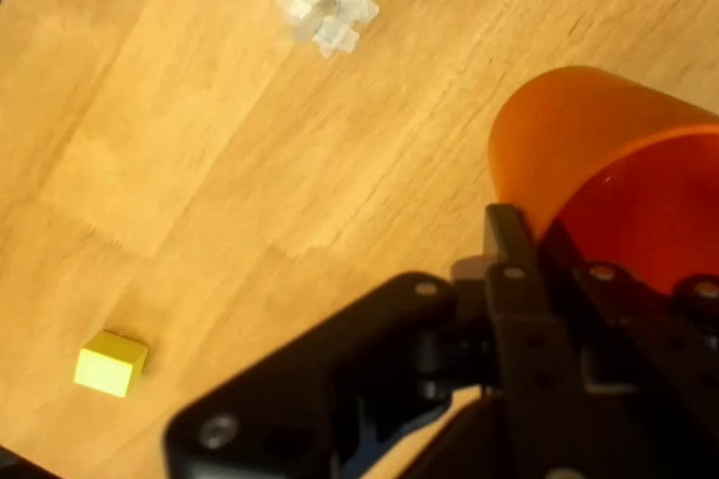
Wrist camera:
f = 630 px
Pulling the yellow cube seen at (114, 356) to centre it in the picture: is the trailing edge its left or right side?
=> left
In a depth visualization where nearer surfaces are drawn brighter, which would appear darker, the yellow cube seen at (114, 356) or the orange cup?
=> the yellow cube
If I drag the orange cup straight toward the yellow cube seen at (114, 356), which way does it move in the image, left or right?
=> left
If you pull the orange cup toward the centre of the photo, on which side of it are you, right or left?
=> left
In top-left-origin pixel coordinates, is the y of the orange cup minus the y of the yellow cube seen at (114, 356) negative or positive?
=> negative
